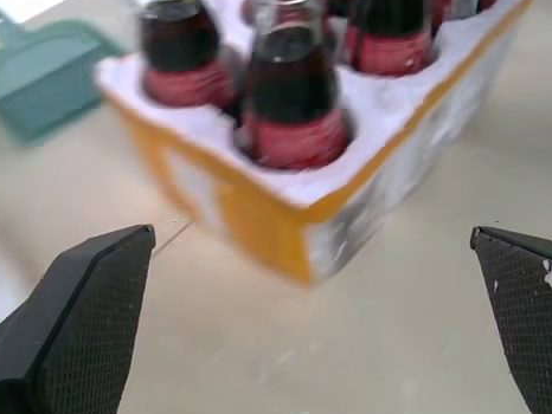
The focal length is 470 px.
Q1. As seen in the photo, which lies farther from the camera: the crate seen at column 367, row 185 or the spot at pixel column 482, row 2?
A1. The spot at pixel column 482, row 2.

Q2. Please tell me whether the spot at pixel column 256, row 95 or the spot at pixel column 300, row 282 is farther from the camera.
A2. The spot at pixel column 300, row 282.

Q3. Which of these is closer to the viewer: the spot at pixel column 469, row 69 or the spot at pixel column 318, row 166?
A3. The spot at pixel column 318, row 166.

